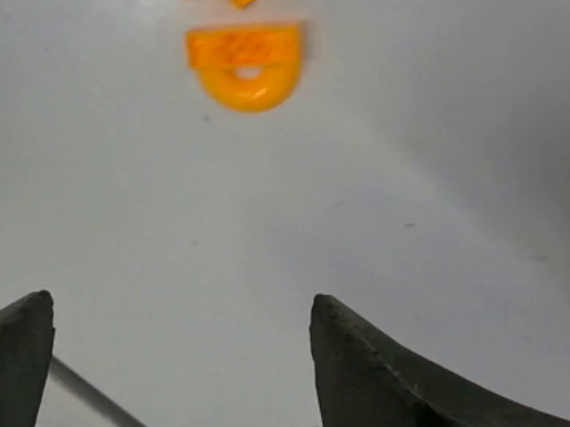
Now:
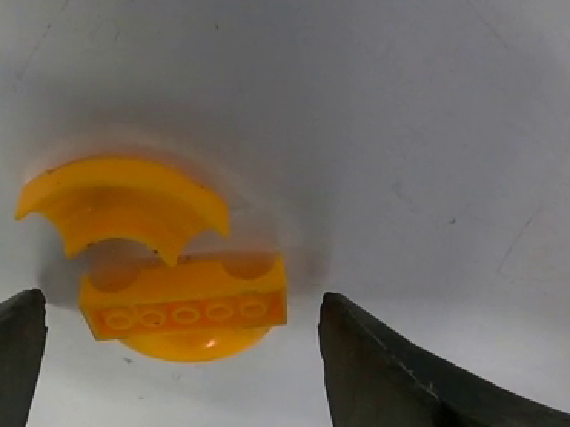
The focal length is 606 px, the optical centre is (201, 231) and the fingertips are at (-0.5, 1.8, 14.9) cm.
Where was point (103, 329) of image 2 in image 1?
[192, 59]
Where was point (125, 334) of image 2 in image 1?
[203, 65]
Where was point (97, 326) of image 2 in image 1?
[188, 55]
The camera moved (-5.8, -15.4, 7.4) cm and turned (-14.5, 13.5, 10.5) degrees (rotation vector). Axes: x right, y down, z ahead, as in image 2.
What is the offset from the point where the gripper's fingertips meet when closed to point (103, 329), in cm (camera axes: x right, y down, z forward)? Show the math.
Match in image 1: (192, 59)
Lens distortion: small
Without the rotation = (192, 59) rotated by (14.5, -13.5, -10.5) degrees = (-16, -115)
Shift in y = -115 - 329 = -444 px
Pixels from centre = -115 - 231 = -346 px
Depth = (focal length * move down - pixels from centre * move ahead) / shift = (606 * (-15.4) - (-346) * 7.4) / (-444) = (-9332.4 - (-2560.4)) / (-444) = -6772 / (-444) = 15.3 cm
Right of the camera = (x - centre x) * depth / focal length = (103 - 201) * 15.3 / 606 = -2.5 cm
Down from the camera = (y - centre y) * depth / focal length = (329 - 231) * 15.3 / 606 = 2.5 cm
Offset = (right, down, depth) - fingertips = (-2.5, 2.5, 15.3) - (-0.5, 1.8, 14.9) = (-2.0, 0.7, 0.4) cm
Between the fingers? yes
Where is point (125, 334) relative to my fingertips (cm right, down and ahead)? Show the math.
Match in image 1: (203, 65)
Lens distortion: small
Without the rotation = (203, 65) rotated by (14.5, -13.5, -10.5) degrees = (-2, -109)
Shift in y = -109 - 334 = -443 px
Pixels from centre = -109 - 231 = -340 px
Depth = (focal length * move down - pixels from centre * move ahead) / shift = (606 * (-15.4) - (-340) * 7.4) / (-443) = (-9332.4 - (-2516)) / (-443) = -6816.4 / (-443) = 15.4 cm
Right of the camera = (x - centre x) * depth / focal length = (125 - 201) * 15.4 / 606 = -1.9 cm
Down from the camera = (y - centre y) * depth / focal length = (334 - 231) * 15.4 / 606 = 2.6 cm
Offset = (right, down, depth) - fingertips = (-1.9, 2.6, 15.4) - (-0.5, 1.8, 14.9) = (-1.4, 0.8, 0.5) cm
Between the fingers? yes
